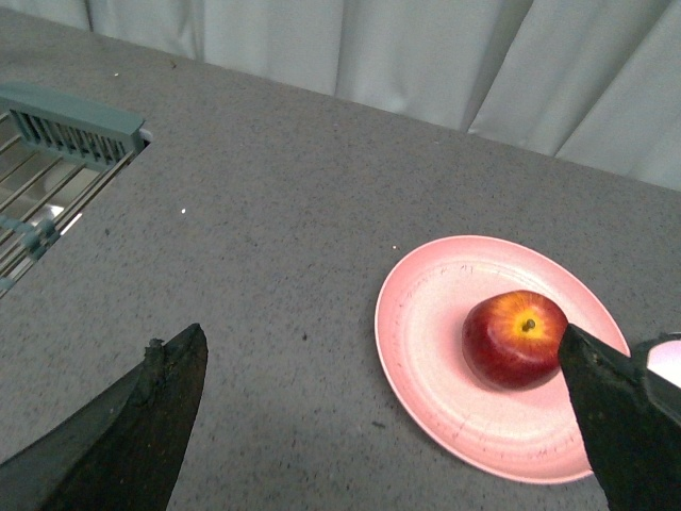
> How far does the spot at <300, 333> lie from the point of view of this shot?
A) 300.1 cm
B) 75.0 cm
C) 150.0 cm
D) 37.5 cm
D
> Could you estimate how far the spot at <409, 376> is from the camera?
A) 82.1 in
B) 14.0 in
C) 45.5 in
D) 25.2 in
B
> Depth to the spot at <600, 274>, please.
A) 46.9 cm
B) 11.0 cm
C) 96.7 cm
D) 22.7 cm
A
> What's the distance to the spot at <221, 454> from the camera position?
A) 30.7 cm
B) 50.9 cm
A
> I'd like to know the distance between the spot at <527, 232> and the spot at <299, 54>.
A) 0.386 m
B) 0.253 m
A
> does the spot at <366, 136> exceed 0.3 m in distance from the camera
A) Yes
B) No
A
